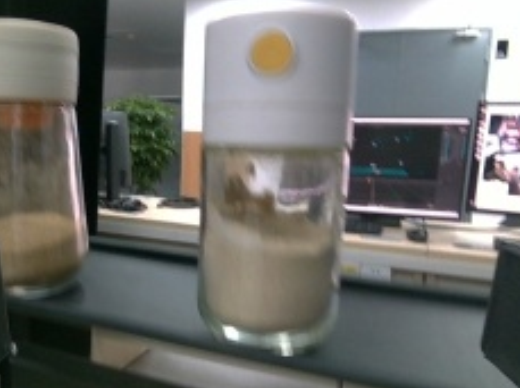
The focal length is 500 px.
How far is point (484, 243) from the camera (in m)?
1.494
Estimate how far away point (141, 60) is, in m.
4.146
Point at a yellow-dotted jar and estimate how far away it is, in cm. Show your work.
Position in the image: (273, 180)
Endpoints: (269, 350), (281, 12)
Size in the image = √((281 - 269)² + (350 - 12)²) = 338 px
True size ≈ 13.1 cm
Distance from the camera = focal length × true size / size in the image = 500 × 13.1 / 338 = 19.4 cm
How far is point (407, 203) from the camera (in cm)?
177.1
